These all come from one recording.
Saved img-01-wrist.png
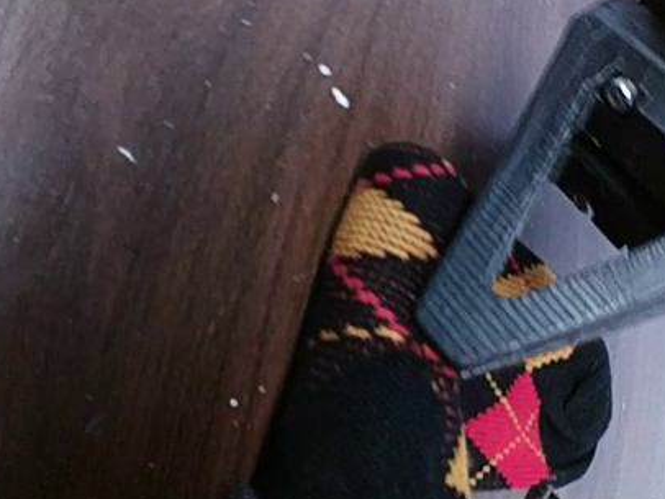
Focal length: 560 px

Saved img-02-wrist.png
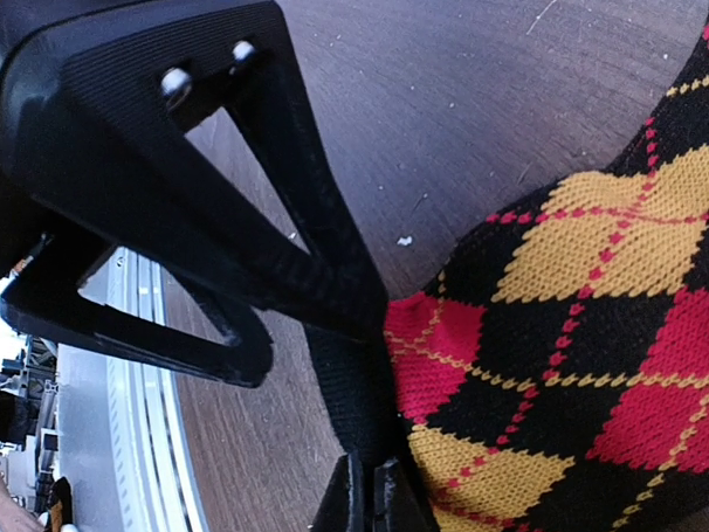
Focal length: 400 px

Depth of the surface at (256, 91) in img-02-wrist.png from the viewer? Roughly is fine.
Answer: 81 millimetres
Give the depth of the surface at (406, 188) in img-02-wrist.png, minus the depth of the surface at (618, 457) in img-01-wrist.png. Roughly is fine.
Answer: -96 millimetres
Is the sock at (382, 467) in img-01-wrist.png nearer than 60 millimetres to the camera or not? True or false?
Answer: False
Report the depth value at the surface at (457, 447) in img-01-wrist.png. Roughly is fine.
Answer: 90 millimetres
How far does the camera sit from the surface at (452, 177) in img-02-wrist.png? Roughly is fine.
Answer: 112 millimetres
